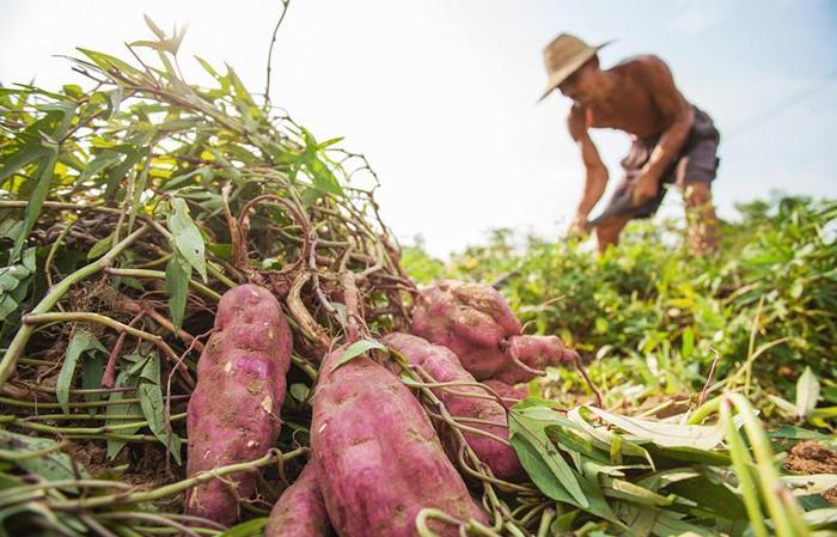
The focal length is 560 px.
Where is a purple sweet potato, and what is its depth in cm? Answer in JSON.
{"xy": [236, 397], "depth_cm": 49.2}
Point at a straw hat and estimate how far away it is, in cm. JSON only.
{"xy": [566, 59], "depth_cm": 195.3}
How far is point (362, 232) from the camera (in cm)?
71.5
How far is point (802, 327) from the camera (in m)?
0.860
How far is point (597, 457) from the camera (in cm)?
50.2
